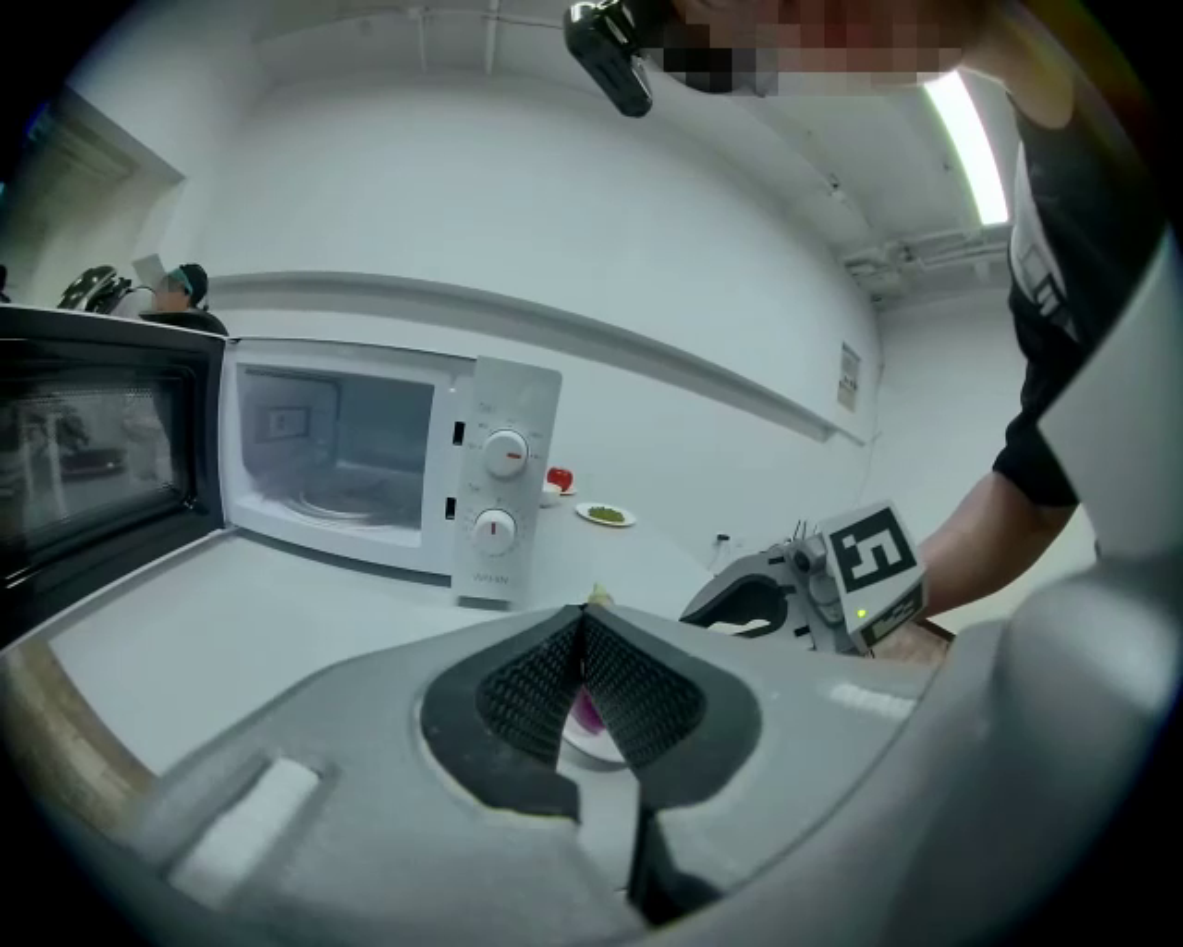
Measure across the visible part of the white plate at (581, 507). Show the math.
Real size ≈ 15.9 cm
Opposite edges: (575, 508), (637, 520)
Size in the image = sqrt((637 - 575)^2 + (520 - 508)^2) = 63 px
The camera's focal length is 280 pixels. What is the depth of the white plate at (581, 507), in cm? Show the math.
Depth = focal length * real size / size in the image = 280 * 15.9 / 63 = 70.7 cm
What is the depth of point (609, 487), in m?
1.548
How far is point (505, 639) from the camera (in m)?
0.074
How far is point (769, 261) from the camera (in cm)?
144.4
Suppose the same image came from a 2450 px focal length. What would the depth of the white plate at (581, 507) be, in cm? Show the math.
Depth = focal length * real size / size in the image = 2450 * 15.9 / 63 = 618.3 cm
